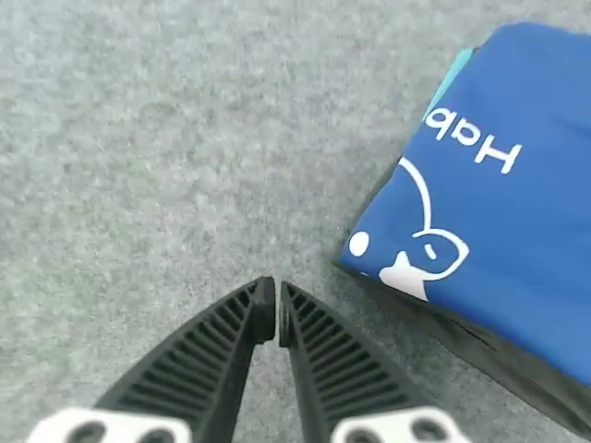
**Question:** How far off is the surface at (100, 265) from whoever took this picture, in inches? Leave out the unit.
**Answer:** 9

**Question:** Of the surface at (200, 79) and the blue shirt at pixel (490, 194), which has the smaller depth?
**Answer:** blue shirt at pixel (490, 194)

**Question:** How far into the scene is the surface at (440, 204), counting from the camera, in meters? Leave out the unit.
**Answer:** 0.20

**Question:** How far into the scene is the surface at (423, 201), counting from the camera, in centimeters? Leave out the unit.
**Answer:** 20

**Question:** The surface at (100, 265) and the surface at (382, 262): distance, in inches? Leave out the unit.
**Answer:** 6

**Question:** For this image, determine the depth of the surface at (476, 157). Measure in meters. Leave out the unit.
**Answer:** 0.21

